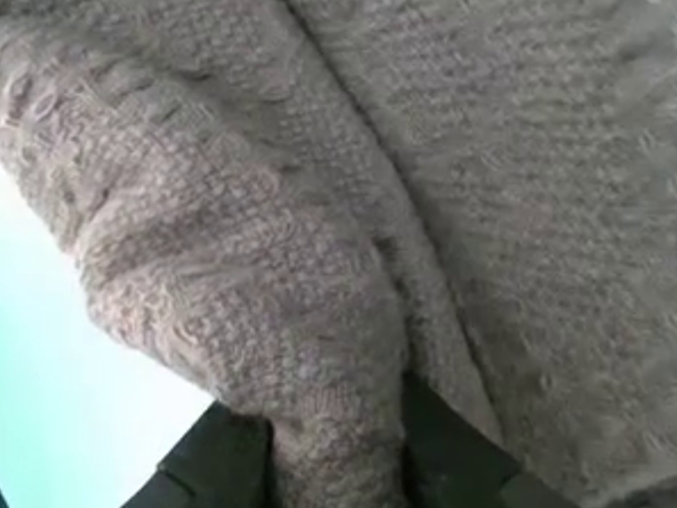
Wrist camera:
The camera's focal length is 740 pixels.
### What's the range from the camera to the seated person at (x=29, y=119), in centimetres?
not visible

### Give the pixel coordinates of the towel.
(x=297, y=361)

